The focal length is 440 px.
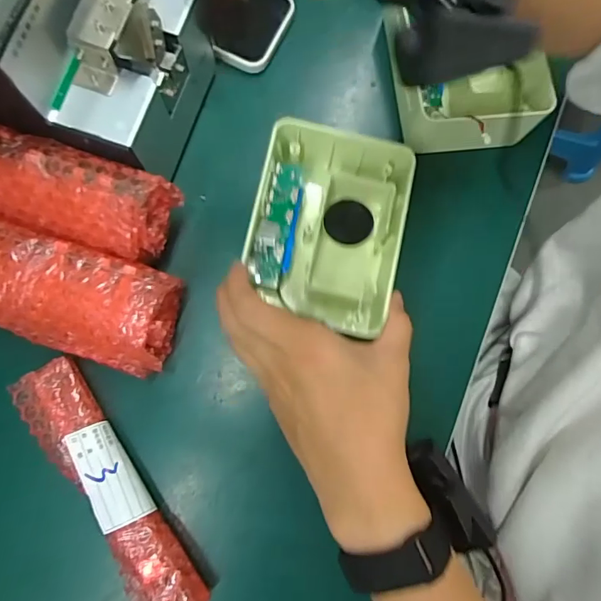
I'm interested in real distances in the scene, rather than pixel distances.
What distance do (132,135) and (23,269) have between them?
0.359 ft

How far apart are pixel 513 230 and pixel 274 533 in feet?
1.024

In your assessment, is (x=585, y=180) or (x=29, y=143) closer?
(x=29, y=143)

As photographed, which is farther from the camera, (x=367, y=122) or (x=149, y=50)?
(x=367, y=122)

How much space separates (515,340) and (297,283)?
191 millimetres

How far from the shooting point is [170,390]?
32.9cm

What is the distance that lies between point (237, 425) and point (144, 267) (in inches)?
5.17

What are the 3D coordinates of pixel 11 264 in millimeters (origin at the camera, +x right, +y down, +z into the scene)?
(-183, -22, 284)

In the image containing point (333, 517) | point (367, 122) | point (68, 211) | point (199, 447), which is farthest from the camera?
point (367, 122)

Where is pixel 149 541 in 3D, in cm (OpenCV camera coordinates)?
(-9.9, 16.0, 28.9)

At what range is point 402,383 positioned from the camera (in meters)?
0.263

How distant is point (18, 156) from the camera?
281 millimetres

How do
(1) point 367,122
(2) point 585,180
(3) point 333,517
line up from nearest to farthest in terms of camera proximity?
(3) point 333,517 < (1) point 367,122 < (2) point 585,180

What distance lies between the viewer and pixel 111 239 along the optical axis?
28.9cm

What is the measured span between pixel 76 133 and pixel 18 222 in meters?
0.075

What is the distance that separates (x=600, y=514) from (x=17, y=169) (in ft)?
1.344

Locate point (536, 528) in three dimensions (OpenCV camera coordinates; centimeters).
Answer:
(16.3, 15.7, 29.9)

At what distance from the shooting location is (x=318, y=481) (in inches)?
10.19

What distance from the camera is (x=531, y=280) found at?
371 millimetres

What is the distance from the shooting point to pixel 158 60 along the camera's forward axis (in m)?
0.294

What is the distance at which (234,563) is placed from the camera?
1.021 ft

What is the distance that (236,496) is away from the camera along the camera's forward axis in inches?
12.38

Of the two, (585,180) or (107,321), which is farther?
(585,180)
